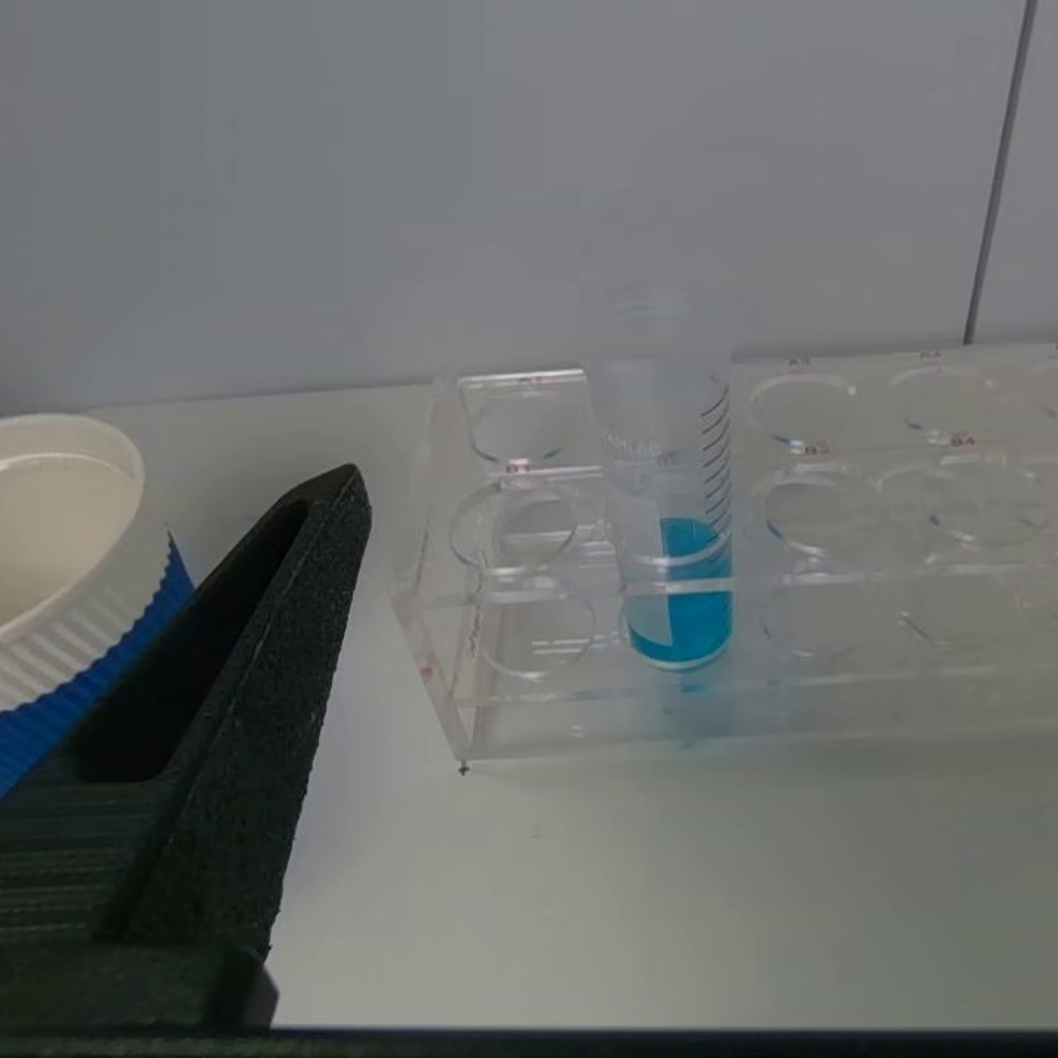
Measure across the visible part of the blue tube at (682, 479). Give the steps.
True size ≈ 2.6 cm
Opposite edges: (608, 481), (730, 478)
Size in pixels = √((730 - 608)² + (481 - 478)²) = 122 px
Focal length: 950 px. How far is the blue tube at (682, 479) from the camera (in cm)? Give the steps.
Depth = focal length · true size / size in pixels = 950 · 2.6 / 122 = 20.2 cm
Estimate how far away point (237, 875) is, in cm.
8.1
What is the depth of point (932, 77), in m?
0.311
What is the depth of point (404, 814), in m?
0.276
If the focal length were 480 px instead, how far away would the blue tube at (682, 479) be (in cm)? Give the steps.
Depth = focal length · true size / size in pixels = 480 · 2.6 / 122 = 10.2 cm
